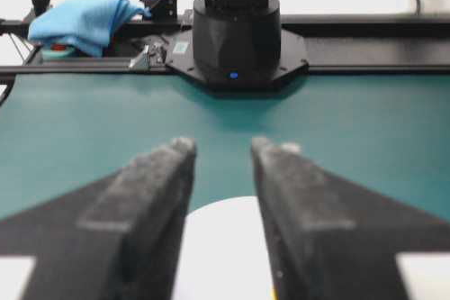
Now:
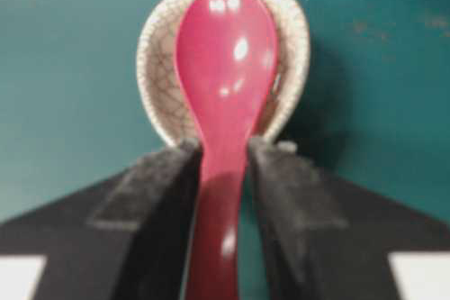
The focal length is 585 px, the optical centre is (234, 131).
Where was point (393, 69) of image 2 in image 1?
out of view
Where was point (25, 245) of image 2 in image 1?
on the gripper
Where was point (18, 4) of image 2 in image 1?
out of view
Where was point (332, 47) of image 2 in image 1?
out of view
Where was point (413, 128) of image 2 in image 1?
out of view
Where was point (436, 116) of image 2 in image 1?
out of view
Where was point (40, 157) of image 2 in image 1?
out of view
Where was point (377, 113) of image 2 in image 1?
out of view
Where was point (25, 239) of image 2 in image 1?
on the gripper
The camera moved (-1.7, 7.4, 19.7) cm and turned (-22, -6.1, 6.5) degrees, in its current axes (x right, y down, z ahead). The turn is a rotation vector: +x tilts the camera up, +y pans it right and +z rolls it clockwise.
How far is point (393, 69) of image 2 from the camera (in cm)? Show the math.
In image 1: out of view, so can't triangulate
Estimated depth ≈ 23.1 cm
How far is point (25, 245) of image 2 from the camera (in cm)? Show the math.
In image 1: it moves with the camera, so can't triangulate
Estimated depth ≈ 8.5 cm
